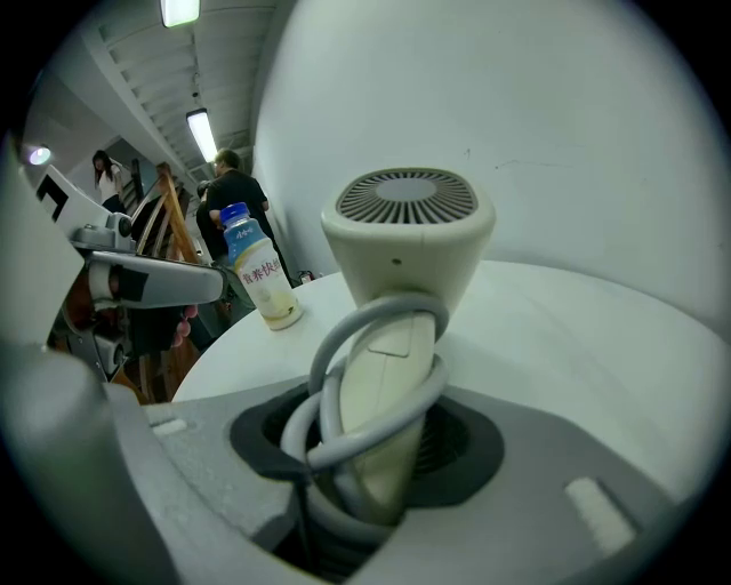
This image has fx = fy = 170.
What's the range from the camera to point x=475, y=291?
0.23 meters
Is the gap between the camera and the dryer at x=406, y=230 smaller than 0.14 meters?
yes
